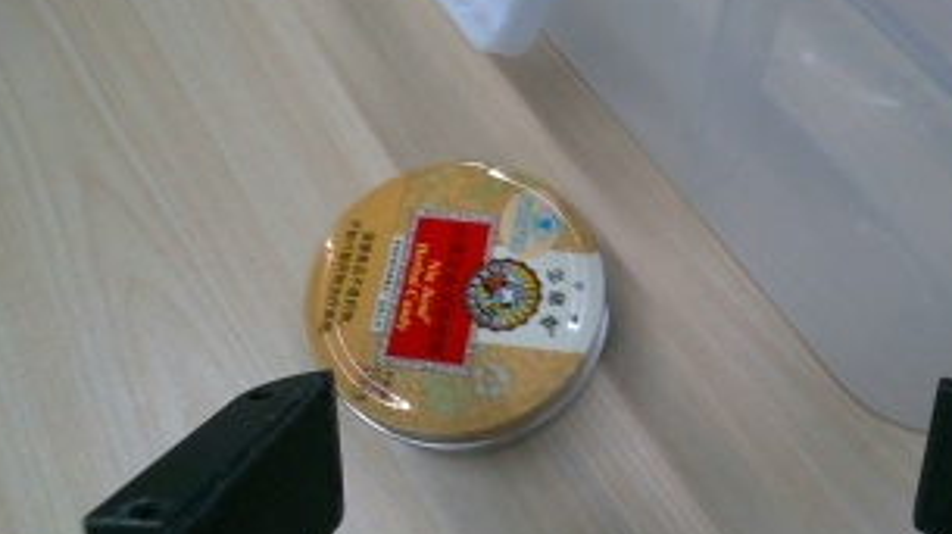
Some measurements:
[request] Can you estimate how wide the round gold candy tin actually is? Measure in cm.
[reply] 6.8
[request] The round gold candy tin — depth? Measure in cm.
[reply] 15.4
